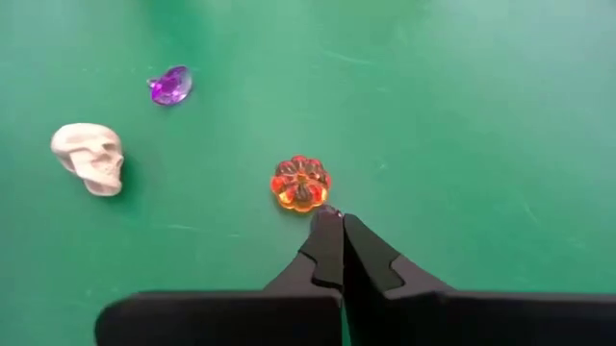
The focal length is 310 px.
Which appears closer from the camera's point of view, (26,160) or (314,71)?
(26,160)

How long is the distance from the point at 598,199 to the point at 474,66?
96 millimetres

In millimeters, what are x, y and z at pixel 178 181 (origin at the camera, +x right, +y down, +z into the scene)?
(-58, 3, 136)

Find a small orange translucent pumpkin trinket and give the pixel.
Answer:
(300, 183)

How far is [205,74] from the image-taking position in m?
0.170

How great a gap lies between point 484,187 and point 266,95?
0.117 meters

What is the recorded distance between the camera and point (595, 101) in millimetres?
178

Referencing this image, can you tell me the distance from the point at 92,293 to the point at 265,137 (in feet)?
0.301

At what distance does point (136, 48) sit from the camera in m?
0.178

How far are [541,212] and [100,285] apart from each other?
18.2 centimetres

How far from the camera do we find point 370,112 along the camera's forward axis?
0.163 m

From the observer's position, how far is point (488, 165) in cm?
15.0

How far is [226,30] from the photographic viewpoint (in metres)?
0.191

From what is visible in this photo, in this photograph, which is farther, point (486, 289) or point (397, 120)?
point (397, 120)

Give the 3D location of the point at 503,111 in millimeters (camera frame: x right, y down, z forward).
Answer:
(105, -35, 170)

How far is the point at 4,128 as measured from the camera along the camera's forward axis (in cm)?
14.4

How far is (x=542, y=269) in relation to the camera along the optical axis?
12.4 centimetres
